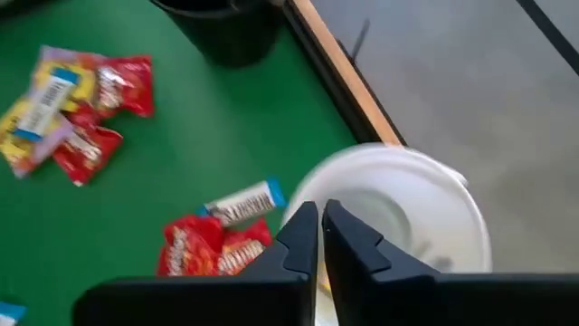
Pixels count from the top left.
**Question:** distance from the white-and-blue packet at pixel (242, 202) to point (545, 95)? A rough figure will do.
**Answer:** 156 centimeters

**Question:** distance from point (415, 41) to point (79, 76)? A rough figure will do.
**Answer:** 137 centimeters

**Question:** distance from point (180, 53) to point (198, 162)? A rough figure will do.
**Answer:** 15 centimeters

